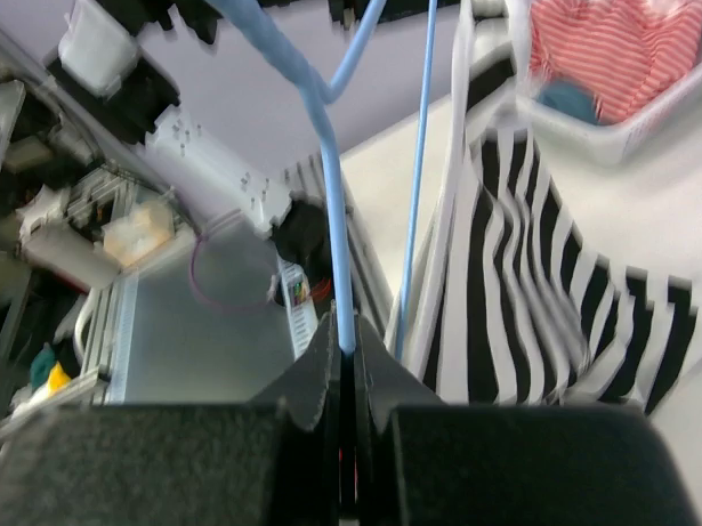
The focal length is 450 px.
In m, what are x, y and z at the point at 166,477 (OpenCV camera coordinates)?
(-0.013, 0.015, 0.030)

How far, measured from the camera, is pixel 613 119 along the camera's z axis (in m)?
0.563

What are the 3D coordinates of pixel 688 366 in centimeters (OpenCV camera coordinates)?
(33.7, 10.4, 43.8)

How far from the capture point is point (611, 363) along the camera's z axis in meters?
0.460

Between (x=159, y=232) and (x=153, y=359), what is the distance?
12.39 inches

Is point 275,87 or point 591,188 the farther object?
point 275,87

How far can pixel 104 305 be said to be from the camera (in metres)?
0.969

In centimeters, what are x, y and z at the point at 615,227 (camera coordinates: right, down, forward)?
(33.4, -4.5, 55.7)

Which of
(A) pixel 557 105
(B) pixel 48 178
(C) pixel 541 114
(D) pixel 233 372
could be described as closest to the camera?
(C) pixel 541 114

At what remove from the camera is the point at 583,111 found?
608 millimetres

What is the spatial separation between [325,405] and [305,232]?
1.819 feet

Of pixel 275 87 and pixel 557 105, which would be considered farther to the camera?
pixel 275 87

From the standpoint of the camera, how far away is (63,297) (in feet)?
8.388

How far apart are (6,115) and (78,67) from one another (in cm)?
32.6

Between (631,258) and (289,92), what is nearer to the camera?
(631,258)

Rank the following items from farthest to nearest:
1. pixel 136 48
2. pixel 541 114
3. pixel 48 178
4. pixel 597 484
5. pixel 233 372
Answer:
pixel 48 178 > pixel 233 372 > pixel 541 114 > pixel 136 48 > pixel 597 484

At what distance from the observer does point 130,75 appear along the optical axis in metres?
0.498

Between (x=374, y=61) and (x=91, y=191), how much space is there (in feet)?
3.175

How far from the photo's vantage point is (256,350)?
701 mm

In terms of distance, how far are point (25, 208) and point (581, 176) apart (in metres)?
1.460

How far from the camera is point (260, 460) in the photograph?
31mm

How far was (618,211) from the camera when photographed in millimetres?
567

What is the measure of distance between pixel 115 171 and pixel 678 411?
3.007 ft
